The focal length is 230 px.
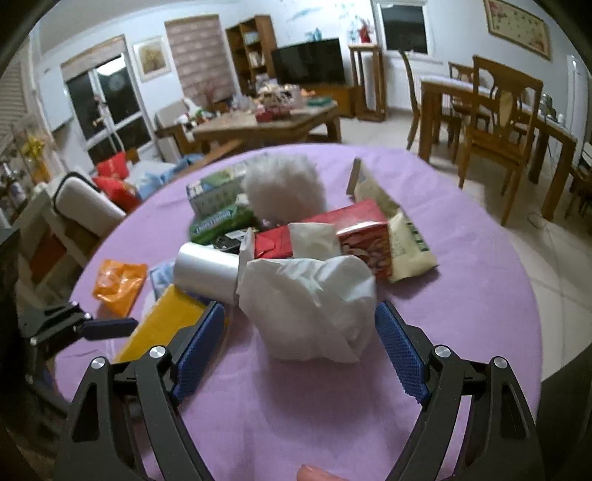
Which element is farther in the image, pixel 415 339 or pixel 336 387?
pixel 336 387

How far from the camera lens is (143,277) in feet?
0.732

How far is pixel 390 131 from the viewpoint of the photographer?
7.512 feet

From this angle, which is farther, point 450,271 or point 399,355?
point 450,271

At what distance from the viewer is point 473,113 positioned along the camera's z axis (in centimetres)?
83.2

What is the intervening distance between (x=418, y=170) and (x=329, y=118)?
182.5cm

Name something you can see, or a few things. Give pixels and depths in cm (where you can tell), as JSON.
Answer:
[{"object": "red carton", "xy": [347, 229]}, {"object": "crumpled white tissue", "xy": [306, 303], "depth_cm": 10.9}, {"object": "cream bag", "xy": [403, 236], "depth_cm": 17.4}]

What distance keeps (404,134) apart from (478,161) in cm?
90.7

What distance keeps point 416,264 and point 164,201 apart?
37.5 cm

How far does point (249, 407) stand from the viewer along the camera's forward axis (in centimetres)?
12.0

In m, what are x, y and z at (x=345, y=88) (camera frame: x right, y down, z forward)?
(0.639, -2.129, 2.452)

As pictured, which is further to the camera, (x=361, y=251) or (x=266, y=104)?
(x=266, y=104)

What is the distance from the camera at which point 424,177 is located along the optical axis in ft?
0.834

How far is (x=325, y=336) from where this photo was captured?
0.114 meters

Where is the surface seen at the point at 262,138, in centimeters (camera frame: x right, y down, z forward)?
(-26.7, -83.5, 157.9)

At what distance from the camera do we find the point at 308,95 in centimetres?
173.5

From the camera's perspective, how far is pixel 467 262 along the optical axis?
0.158 m

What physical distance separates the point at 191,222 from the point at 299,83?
362.0 cm
